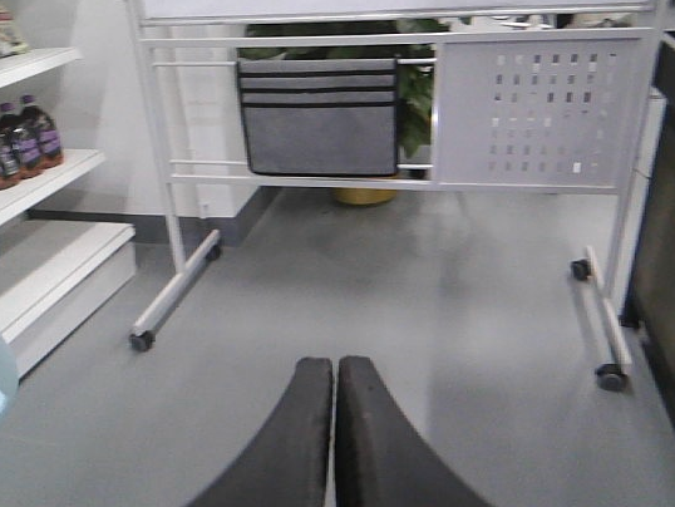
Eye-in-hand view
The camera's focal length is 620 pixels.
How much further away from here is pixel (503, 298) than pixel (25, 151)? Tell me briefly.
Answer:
Roughly 0.9 ft farther from the camera.
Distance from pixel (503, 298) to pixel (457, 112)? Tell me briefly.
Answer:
About 2.1 ft.
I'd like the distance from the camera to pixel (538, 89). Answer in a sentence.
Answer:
It's about 4.7 ft away.
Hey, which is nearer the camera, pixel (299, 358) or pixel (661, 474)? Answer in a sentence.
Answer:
The nearer one is pixel (661, 474).
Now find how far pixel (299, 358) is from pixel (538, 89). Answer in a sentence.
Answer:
They're about 2.9 ft apart.
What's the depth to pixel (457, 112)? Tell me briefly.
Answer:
4.9 ft or so.
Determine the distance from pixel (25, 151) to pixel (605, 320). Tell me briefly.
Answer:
Around 5.2 ft.
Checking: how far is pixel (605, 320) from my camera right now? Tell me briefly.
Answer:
Maybe 5.5 ft.
